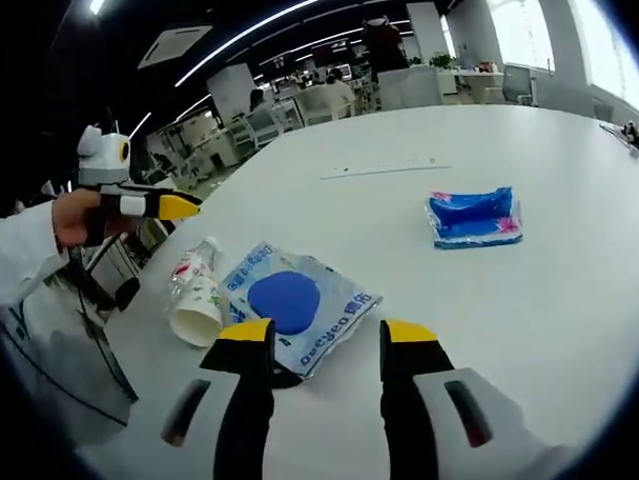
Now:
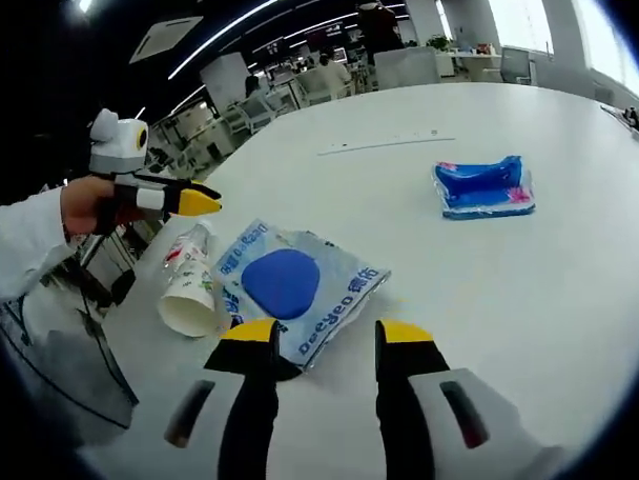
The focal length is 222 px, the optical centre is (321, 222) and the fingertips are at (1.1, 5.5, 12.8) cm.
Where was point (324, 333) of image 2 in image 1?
[323, 348]
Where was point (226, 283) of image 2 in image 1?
[233, 299]
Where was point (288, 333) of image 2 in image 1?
[291, 347]
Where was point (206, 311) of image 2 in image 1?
[215, 324]
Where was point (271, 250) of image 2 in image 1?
[275, 271]
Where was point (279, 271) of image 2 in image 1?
[282, 290]
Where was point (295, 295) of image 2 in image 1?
[297, 314]
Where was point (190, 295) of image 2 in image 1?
[200, 309]
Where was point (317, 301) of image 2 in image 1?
[317, 320]
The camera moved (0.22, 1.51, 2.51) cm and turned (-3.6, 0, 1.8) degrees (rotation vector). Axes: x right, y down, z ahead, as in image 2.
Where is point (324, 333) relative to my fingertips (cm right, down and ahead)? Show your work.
Same point in image 1: (323, 348)
Lens distortion: too large to triangulate
Depth by eye ~ 13.9 cm
Right of the camera ~ 0.2 cm
Down from the camera ~ 7.7 cm
From the fingertips = (right, down, depth) - fingertips = (0.2, 7.7, 13.9) - (1.1, 5.5, 12.8) = (-0.9, 2.2, 1.1) cm
Between the fingers? no
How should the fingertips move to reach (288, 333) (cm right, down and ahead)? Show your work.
Same point in image 1: (291, 347)
Lens distortion: too large to triangulate
Depth by eye ~ 16.2 cm
Right of the camera ~ -2.7 cm
Down from the camera ~ 9.0 cm
From the fingertips = (right, down, depth) - fingertips = (-2.7, 9.0, 16.2) - (1.1, 5.5, 12.8) = (-3.8, 3.5, 3.4) cm
Between the fingers? no
